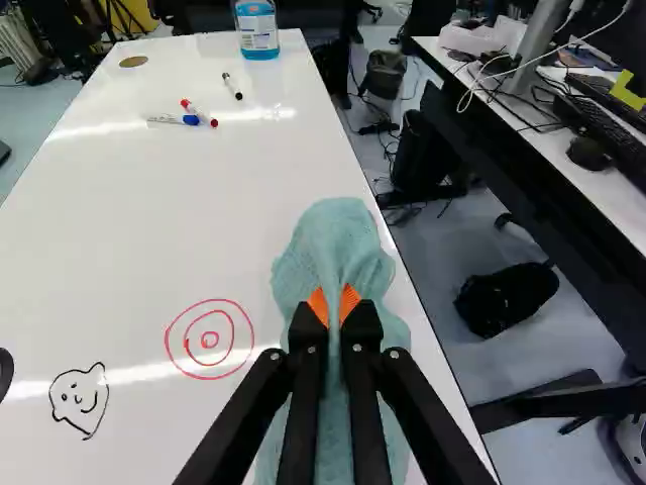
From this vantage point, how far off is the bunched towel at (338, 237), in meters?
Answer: It's about 0.203 meters away.
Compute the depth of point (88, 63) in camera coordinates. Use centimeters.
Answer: 207.7 centimeters from the camera.
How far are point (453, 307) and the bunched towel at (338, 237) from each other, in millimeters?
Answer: ~1123 millimeters
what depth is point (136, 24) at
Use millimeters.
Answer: It's about 2679 millimeters away.
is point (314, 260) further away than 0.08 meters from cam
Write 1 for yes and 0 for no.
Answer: 1
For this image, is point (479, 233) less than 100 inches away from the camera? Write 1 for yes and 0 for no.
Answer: 1
